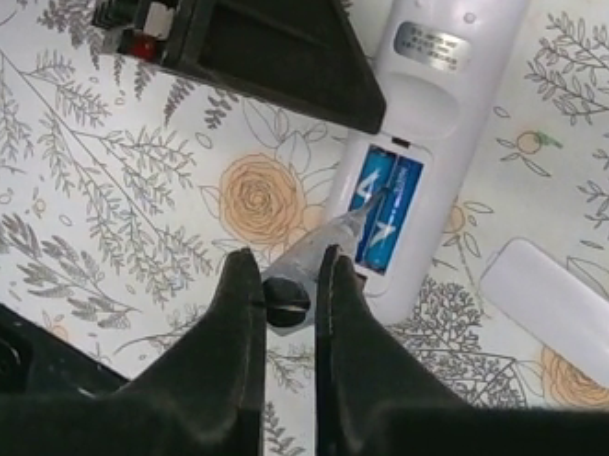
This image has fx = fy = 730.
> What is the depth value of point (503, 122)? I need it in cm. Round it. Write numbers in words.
twenty-six centimetres
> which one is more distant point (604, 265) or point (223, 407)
point (604, 265)
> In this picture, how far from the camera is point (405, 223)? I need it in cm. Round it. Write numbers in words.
twenty-six centimetres
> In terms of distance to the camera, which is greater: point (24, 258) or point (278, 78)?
point (24, 258)
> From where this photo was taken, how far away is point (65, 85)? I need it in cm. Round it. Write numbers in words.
thirty-three centimetres
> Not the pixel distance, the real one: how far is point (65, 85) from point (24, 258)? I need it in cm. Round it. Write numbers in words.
nine centimetres
